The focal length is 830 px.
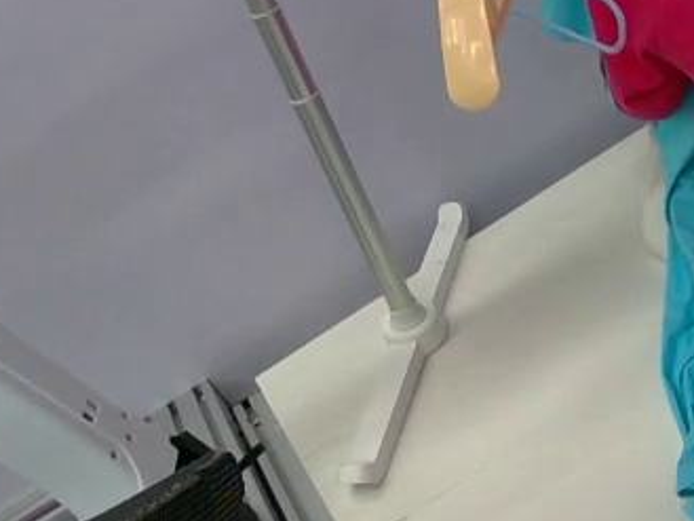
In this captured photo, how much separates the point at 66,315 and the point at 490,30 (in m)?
0.570

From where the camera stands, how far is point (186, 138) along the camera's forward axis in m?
0.787

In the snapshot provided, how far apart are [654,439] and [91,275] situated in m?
0.528

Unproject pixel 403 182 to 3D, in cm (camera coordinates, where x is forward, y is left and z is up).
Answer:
(87.5, -6.1, 7.9)

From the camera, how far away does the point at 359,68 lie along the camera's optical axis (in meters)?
0.814

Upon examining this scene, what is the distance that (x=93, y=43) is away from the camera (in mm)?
734

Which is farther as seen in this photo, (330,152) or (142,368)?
(142,368)

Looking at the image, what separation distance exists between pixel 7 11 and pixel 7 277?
224mm

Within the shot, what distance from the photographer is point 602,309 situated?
0.694 m

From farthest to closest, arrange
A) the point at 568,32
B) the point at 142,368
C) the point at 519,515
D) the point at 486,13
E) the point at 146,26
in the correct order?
1. the point at 142,368
2. the point at 146,26
3. the point at 568,32
4. the point at 519,515
5. the point at 486,13

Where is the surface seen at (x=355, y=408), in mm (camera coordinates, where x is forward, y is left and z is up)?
(741, -8, -133)

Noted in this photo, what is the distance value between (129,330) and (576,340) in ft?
1.422

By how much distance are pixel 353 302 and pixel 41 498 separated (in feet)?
1.197

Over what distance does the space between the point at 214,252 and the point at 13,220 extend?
172 mm

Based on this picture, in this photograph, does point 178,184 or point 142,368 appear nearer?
point 178,184

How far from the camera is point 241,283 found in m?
0.860

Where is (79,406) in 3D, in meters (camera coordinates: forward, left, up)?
(0.505, 0.155, -0.086)

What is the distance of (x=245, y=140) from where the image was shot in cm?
80.4

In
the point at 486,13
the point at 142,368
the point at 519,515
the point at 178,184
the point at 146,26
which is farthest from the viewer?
the point at 142,368

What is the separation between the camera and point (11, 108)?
0.735 m

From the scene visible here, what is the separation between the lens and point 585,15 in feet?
2.135

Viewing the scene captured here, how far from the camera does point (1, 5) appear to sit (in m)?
0.706

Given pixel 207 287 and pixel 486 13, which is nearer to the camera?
pixel 486 13
